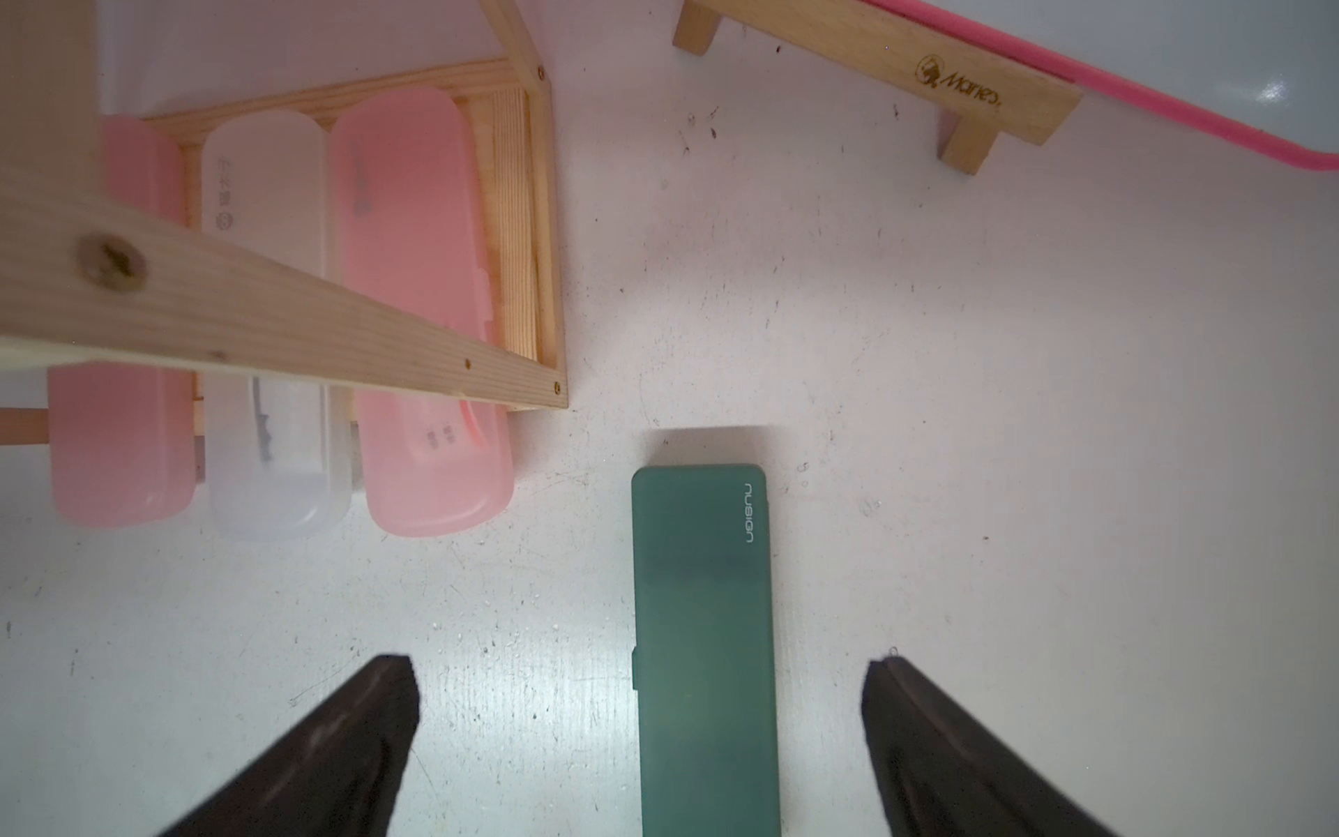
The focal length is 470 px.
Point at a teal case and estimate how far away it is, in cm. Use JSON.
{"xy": [704, 672], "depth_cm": 23.4}
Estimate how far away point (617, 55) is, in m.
0.273
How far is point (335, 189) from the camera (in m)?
0.248
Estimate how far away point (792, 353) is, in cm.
25.7
